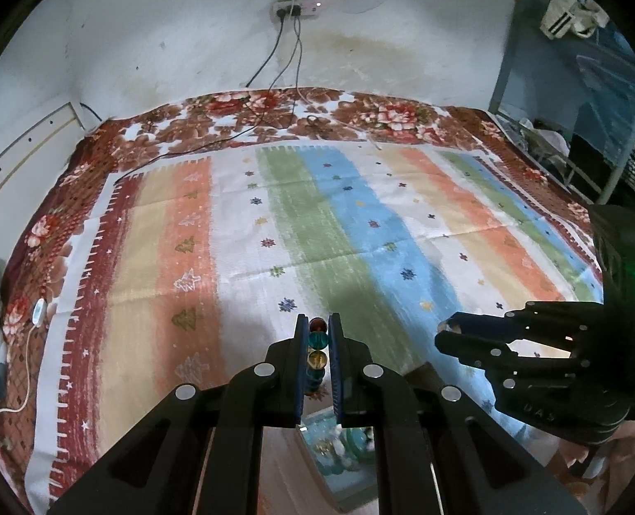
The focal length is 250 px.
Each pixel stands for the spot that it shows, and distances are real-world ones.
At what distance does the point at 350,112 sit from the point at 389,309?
2.637ft

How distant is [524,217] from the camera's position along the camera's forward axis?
1.871 ft

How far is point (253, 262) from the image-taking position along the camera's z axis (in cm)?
36.5

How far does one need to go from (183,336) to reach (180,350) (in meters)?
0.02

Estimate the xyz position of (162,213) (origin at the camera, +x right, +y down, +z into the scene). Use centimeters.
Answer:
(-29.8, -8.5, 41.8)

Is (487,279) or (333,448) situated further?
(487,279)

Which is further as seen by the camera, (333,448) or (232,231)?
(232,231)

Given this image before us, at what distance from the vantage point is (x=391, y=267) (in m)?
0.38

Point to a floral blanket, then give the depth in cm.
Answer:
[247, 117], 74.5 cm

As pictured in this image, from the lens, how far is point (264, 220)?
432 mm

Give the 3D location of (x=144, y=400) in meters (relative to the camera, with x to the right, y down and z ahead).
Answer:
(-0.193, 0.159, 0.200)

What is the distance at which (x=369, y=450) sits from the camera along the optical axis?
196 mm

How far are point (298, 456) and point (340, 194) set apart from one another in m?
0.46

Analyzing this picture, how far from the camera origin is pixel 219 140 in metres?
0.64

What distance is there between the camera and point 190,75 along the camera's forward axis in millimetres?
707

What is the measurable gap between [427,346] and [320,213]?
0.29 meters

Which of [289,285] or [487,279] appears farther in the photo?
[487,279]

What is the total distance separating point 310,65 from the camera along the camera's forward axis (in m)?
0.81
